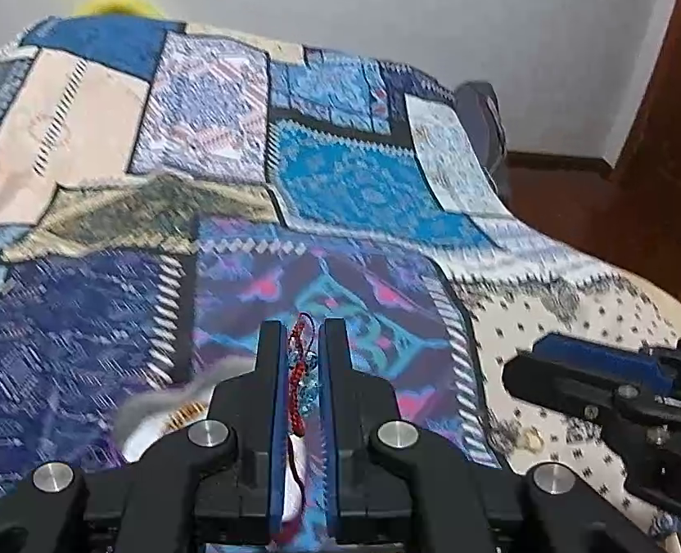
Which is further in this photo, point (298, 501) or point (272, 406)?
point (298, 501)

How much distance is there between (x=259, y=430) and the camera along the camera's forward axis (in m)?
0.085

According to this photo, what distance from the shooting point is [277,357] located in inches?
4.17

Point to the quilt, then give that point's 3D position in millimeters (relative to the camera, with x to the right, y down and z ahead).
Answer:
[42,361], at (-174, 56, 258)

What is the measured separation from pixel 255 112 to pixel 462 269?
0.388 m

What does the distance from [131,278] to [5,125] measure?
32.2 cm

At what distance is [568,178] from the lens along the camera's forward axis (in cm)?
207.1

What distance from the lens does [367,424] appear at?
0.288ft

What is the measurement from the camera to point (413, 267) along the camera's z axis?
414mm

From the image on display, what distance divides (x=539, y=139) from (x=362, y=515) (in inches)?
85.57

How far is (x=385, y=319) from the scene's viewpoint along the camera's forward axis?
352 mm

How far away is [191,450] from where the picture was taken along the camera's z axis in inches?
3.06

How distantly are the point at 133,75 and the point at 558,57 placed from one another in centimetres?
168.7

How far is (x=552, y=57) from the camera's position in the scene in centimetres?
170.1

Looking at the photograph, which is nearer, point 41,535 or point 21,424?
point 41,535

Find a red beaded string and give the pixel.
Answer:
(297,385)

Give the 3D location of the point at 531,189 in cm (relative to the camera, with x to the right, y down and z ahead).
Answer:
(78.3, -33.6, 192.7)

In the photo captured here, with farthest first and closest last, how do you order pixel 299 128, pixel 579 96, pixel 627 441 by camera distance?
1. pixel 579 96
2. pixel 299 128
3. pixel 627 441

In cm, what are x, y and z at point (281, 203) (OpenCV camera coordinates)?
(-5.9, -7.2, 49.3)
